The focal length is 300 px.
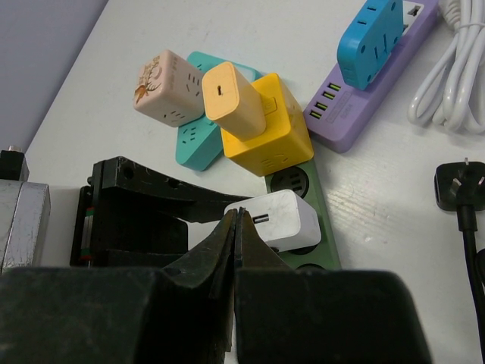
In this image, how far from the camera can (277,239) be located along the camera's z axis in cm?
19.5

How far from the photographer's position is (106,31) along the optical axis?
55.2 cm

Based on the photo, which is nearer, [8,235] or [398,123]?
[8,235]

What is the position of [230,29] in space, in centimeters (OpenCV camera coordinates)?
(-2.5, -20.4, 40.3)

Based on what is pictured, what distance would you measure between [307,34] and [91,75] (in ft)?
1.318

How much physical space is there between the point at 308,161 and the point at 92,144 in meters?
0.371

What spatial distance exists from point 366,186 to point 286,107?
11.0cm

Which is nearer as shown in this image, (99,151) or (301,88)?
(301,88)

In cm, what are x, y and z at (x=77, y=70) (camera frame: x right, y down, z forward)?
(-32.6, -20.9, 56.2)

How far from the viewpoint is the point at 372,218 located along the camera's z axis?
0.862ft

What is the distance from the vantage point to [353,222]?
269 mm

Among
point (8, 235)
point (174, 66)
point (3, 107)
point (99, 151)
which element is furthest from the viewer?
point (3, 107)

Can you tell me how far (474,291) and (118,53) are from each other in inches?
22.63

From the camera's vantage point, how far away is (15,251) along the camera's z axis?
11.6 cm

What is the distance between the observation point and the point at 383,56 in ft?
0.814

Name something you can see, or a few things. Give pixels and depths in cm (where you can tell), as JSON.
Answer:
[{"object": "white plug", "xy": [281, 220], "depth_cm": 19.4}, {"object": "yellow cube adapter", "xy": [277, 133], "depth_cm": 22.4}, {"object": "green power strip", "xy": [320, 214]}, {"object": "loose black plug", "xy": [457, 182], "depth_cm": 22.1}]

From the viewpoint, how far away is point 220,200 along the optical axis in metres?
0.218

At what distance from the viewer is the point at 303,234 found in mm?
193
